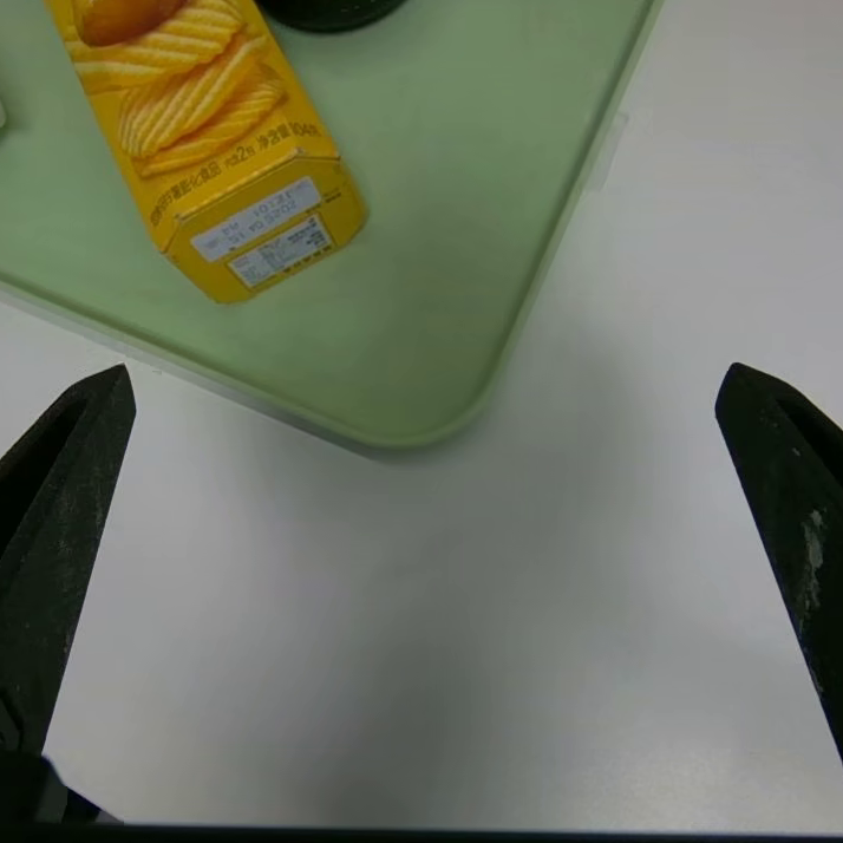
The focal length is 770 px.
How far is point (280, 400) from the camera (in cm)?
25.5
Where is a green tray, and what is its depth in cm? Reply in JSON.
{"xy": [463, 91], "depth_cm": 27.1}
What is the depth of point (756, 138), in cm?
24.8
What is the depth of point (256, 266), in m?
0.251
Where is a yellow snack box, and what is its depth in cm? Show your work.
Location: (242, 189)
Endpoints: (116, 160), (292, 72)
Apparent span = √((292 - 116)² + (160 - 72)²) = 197 px
Real span ≈ 5.9 cm
Distance from the camera = focal length · real span / apparent span = 770 · 5.9 / 197 = 23.1 cm
